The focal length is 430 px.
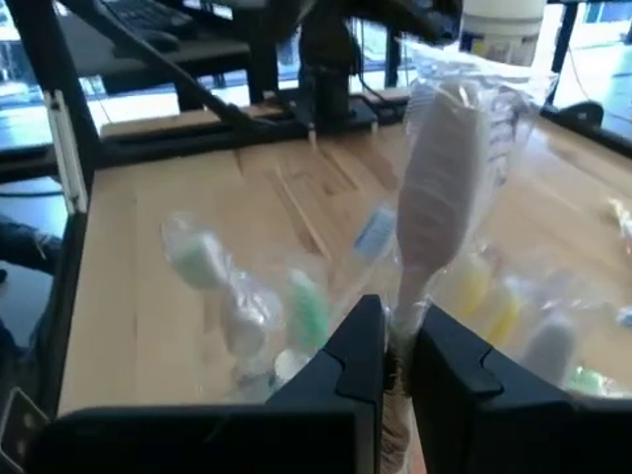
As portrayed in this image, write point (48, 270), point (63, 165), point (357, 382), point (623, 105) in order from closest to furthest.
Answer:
point (357, 382)
point (63, 165)
point (48, 270)
point (623, 105)

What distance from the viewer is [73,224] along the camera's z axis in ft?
1.638

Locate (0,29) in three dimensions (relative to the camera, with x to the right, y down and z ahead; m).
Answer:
(-2.076, -1.372, 2.991)

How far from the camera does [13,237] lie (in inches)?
52.06

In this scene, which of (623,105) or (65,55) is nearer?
(65,55)

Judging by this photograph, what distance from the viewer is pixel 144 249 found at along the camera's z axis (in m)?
0.458

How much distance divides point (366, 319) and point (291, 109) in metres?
0.671

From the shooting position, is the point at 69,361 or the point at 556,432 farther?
the point at 69,361

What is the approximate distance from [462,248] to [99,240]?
47.1cm

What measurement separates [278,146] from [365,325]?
59.5 centimetres

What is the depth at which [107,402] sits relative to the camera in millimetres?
313

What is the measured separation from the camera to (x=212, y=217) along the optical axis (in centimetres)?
50.2

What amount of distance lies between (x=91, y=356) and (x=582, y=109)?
77.2cm

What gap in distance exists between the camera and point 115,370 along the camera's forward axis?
0.335 m

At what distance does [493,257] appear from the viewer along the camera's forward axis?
1.374 feet

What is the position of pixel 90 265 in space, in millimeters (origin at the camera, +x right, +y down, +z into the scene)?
(-221, 28, 440)

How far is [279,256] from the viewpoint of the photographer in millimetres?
439

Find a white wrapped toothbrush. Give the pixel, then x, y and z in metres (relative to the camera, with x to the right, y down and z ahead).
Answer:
(439, 178), at (0.023, -0.011, 0.077)
